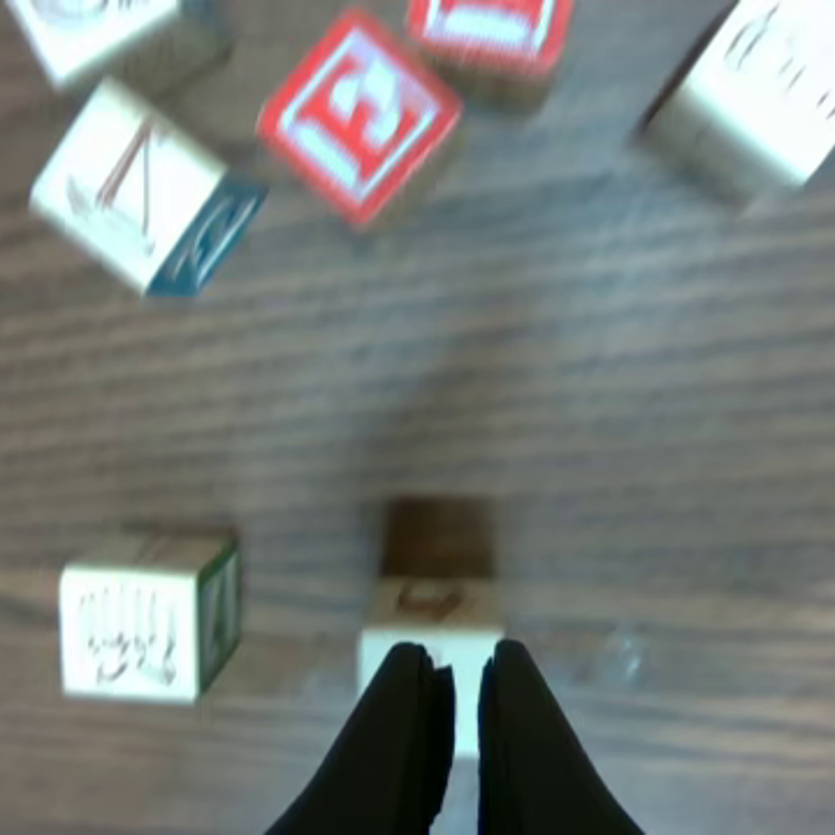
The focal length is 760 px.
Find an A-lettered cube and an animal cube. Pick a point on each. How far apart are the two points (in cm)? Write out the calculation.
A-lettered cube: pixel (360, 117), depth ~ 14.3 cm
Animal cube: pixel (149, 592), depth ~ 16.1 cm
Gap across the image ~ 10.6 cm
Depth gap = 16.1 - 14.3 = 1.8 cm
Total distance = sqrt(gap across the image**2 + depth gap**2) = sqrt(10.6**2 + 1.8**2) = 10.8 cm
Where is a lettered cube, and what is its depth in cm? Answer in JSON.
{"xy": [794, 66], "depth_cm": 13.6}
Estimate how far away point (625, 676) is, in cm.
18.8
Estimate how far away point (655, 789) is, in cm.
19.1
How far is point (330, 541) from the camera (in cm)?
18.8
